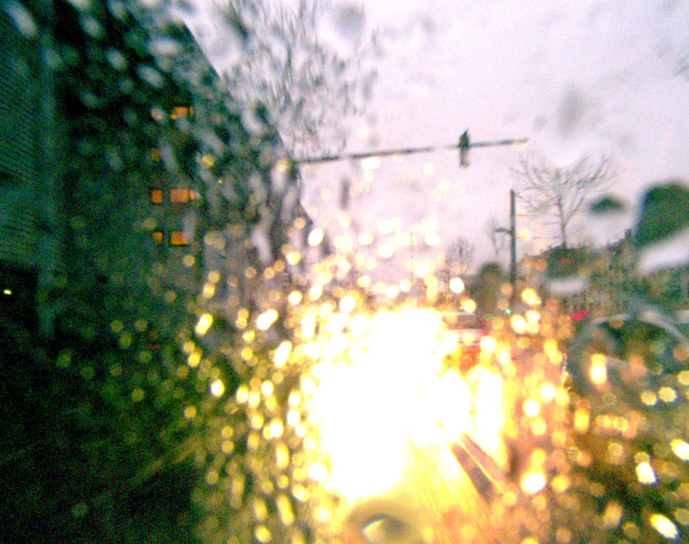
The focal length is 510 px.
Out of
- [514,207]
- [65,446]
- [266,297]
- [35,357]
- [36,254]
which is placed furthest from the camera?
[266,297]

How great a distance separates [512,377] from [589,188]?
1273cm

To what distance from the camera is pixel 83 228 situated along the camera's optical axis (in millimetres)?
36099

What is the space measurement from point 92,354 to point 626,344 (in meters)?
20.2

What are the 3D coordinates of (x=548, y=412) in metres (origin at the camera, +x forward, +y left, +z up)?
(7.16, -2.92, -2.03)

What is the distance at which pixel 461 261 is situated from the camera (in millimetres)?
48380

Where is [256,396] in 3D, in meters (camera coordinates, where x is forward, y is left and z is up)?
(9.89, 1.71, -2.47)

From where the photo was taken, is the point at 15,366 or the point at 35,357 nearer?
the point at 15,366

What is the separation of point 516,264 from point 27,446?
27104 mm

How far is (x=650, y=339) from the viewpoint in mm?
5430

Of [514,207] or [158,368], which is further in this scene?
[514,207]

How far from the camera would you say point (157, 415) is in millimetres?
7483

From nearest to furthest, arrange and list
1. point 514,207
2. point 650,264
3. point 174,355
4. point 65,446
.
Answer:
point 65,446, point 174,355, point 514,207, point 650,264

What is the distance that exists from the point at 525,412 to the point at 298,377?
23.2 feet

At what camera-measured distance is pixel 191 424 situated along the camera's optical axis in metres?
6.96

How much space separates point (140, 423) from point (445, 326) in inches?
465

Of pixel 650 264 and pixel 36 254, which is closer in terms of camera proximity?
pixel 36 254

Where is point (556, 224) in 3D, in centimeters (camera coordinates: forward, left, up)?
(2342, -961, 206)

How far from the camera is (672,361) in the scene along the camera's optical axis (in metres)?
5.98

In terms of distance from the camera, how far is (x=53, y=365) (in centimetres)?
1573

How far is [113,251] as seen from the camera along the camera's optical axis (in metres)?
35.8

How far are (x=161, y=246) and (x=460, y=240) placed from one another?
88.1 ft

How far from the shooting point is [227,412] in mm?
8169
